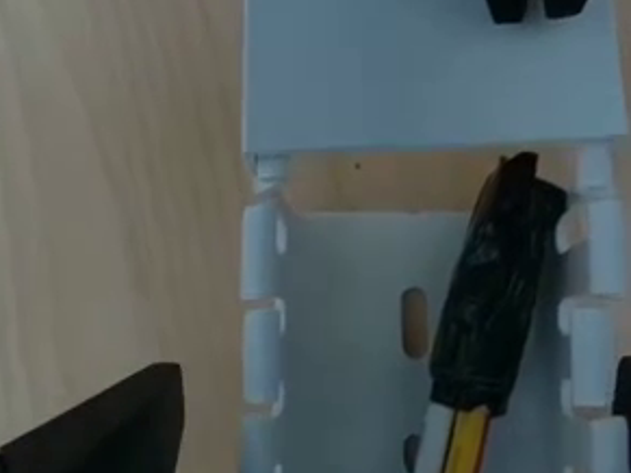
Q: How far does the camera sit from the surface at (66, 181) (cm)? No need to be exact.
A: Measured from the camera, the surface at (66, 181) is 15 centimetres away.
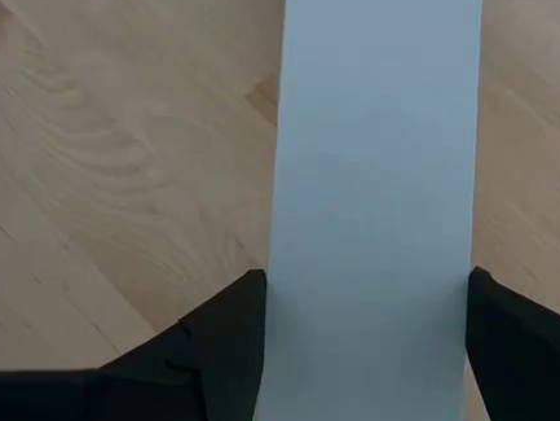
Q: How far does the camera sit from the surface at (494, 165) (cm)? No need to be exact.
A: Measured from the camera, the surface at (494, 165) is 18 centimetres away.
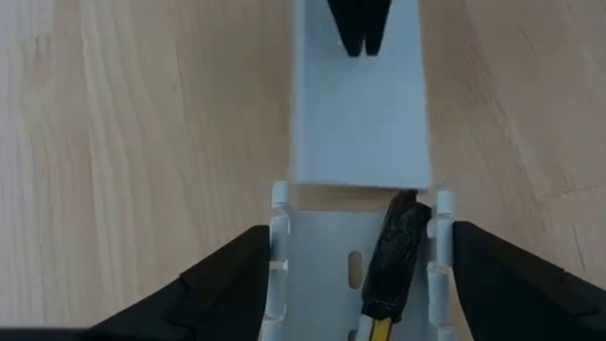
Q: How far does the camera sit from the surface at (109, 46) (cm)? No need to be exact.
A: Measured from the camera, the surface at (109, 46) is 19 centimetres away.
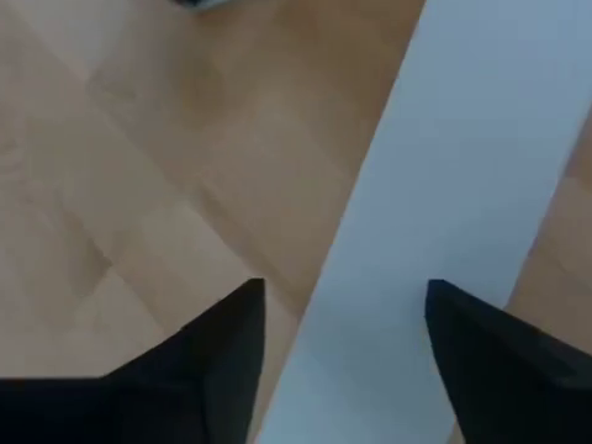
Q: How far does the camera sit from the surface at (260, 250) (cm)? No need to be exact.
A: Measured from the camera, the surface at (260, 250) is 15 centimetres away.
